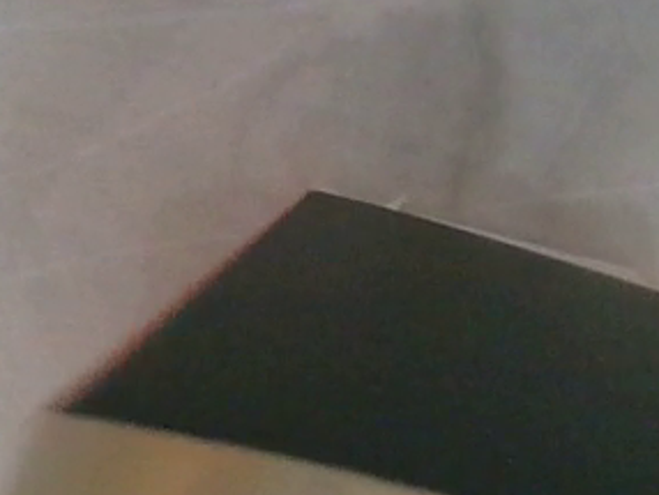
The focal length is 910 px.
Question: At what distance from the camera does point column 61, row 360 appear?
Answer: 16.2 cm

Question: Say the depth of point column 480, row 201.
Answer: 15.1 cm

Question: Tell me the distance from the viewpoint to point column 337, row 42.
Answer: 14.8 cm

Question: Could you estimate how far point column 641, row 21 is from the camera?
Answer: 14.3 cm

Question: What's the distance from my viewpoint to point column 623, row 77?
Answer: 14.5 cm

